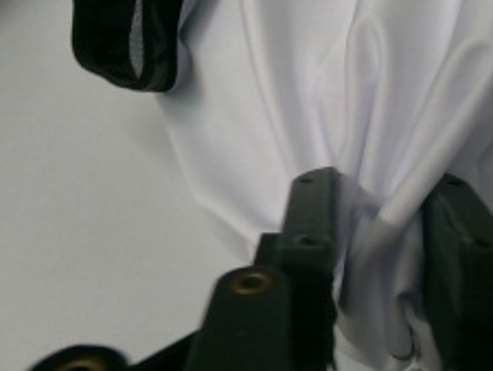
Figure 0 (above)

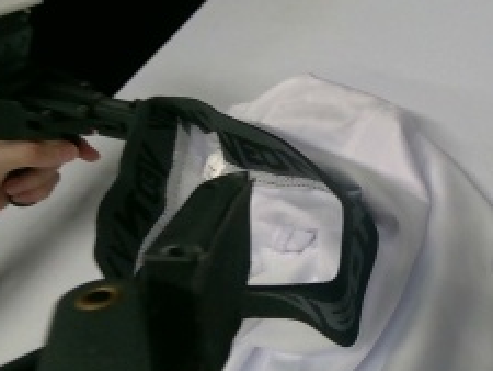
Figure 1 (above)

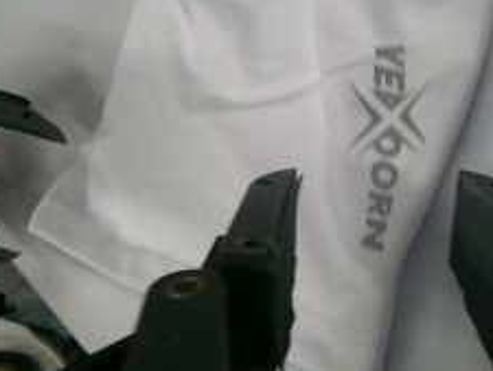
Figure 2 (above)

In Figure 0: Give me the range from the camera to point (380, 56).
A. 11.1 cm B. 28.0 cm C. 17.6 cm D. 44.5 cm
A.
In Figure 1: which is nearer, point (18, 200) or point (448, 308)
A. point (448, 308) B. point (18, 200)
A.
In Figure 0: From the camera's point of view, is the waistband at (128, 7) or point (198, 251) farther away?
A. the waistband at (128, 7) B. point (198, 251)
A.
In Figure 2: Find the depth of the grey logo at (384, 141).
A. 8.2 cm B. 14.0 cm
B.
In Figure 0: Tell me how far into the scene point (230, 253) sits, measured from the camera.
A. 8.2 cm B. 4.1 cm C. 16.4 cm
C.
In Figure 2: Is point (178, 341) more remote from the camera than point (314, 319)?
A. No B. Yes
A.
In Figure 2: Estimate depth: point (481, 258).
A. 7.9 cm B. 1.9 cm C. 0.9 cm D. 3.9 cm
A.
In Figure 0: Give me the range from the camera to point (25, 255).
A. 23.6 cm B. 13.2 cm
A.
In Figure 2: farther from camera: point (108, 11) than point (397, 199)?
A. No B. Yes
B.
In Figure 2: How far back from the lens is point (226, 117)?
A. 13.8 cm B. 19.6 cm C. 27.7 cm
B.
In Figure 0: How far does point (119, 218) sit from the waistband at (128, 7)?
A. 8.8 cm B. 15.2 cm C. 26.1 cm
A.
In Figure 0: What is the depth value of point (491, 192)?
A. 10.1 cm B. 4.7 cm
A.
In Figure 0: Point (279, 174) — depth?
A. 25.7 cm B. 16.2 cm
B.
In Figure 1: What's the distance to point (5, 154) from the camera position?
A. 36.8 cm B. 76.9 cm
A.
